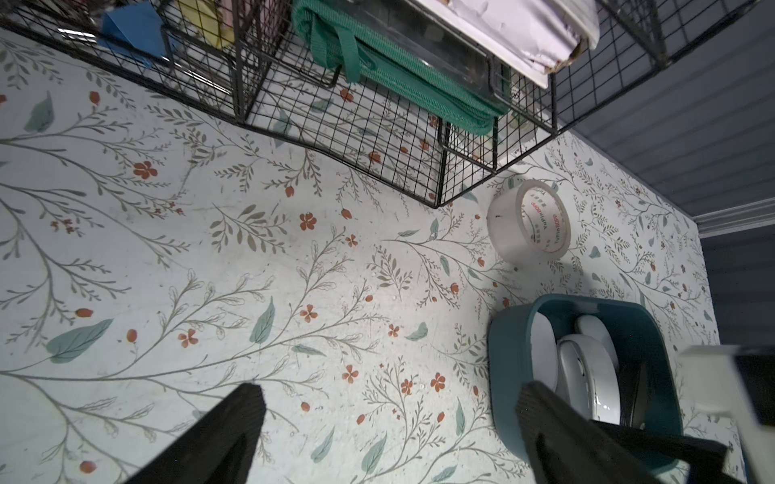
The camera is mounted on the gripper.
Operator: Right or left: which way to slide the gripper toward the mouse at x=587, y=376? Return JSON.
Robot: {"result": "right"}
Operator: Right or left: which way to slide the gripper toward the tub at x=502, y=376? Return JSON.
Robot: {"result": "right"}
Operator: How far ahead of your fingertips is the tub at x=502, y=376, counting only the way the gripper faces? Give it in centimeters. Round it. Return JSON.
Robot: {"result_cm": 12}
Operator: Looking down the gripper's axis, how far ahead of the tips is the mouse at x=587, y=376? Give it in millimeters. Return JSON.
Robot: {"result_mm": 151}
